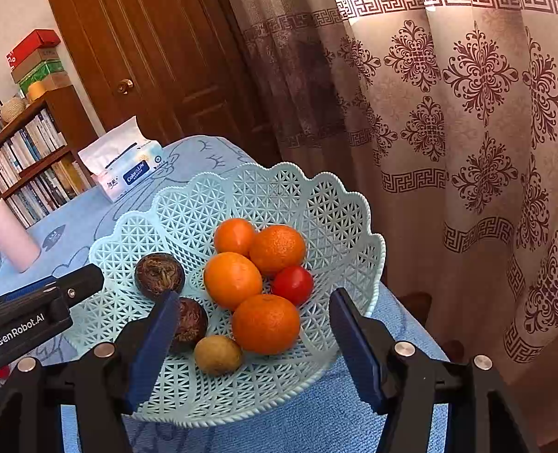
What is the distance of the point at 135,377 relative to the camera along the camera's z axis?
0.065 metres

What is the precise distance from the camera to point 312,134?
2.915 ft

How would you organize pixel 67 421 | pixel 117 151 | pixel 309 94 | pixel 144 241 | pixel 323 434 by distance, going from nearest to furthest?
pixel 323 434, pixel 67 421, pixel 144 241, pixel 117 151, pixel 309 94

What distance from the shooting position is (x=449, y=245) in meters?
0.446

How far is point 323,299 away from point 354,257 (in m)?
0.032

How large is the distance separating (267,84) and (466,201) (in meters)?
0.758

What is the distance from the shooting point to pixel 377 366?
0.072m

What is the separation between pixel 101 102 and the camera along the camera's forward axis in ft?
3.451

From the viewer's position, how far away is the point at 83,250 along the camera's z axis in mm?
316

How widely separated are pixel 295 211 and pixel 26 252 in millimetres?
449

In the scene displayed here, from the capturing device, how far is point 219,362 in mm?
143

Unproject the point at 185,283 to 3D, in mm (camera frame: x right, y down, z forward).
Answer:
(-76, 48, 223)

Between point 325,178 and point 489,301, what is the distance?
53.0 centimetres

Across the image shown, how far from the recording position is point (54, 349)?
0.636ft

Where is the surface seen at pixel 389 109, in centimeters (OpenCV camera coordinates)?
(22.7, -23.3, 51.2)

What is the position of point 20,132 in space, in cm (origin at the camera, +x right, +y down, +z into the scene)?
(-119.1, -44.1, 85.9)

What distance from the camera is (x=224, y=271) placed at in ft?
0.577

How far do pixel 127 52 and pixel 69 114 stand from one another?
380 mm

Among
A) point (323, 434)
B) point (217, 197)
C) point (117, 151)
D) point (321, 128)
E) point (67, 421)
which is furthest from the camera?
point (321, 128)

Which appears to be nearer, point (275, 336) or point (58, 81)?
point (275, 336)

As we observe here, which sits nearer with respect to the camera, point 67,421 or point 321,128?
point 67,421

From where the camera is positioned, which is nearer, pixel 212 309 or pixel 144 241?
pixel 212 309

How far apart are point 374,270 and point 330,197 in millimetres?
80
